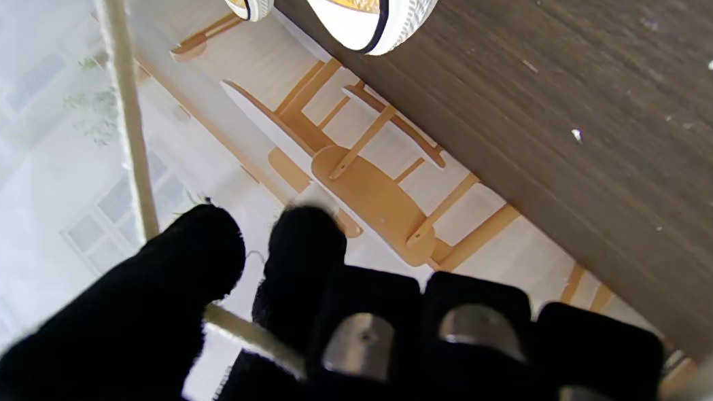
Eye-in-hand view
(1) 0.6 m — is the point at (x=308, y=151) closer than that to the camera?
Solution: Yes
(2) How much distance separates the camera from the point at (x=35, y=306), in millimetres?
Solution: Estimated at 415 mm.
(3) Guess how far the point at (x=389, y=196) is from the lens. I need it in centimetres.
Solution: It's roughly 38.8 cm from the lens.
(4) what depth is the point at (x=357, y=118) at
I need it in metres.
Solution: About 0.410 m.
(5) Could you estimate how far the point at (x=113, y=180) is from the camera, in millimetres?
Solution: I'd estimate 433 mm.
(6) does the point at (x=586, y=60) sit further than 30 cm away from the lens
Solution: No
